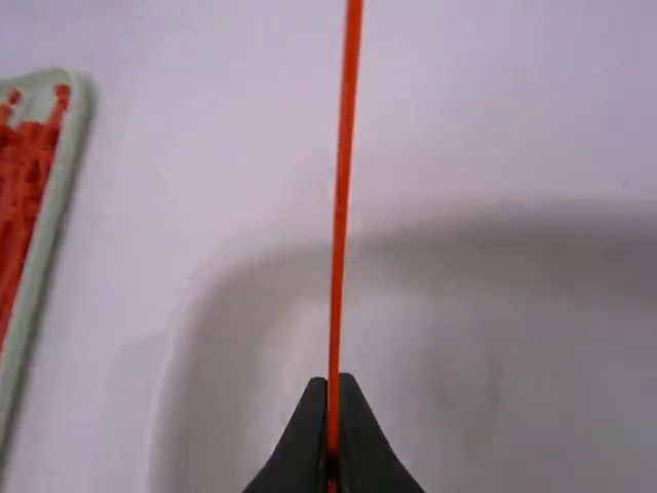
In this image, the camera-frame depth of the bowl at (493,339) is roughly 0.14 m.
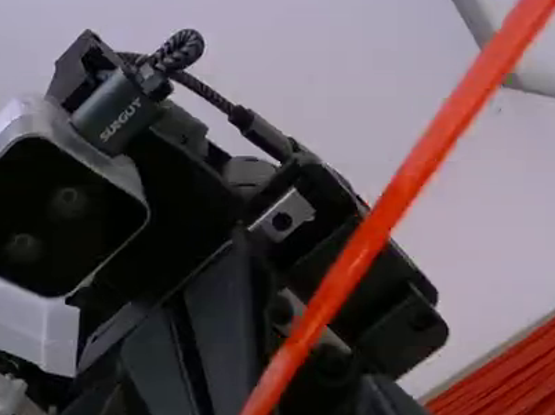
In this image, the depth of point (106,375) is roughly 0.15 m.
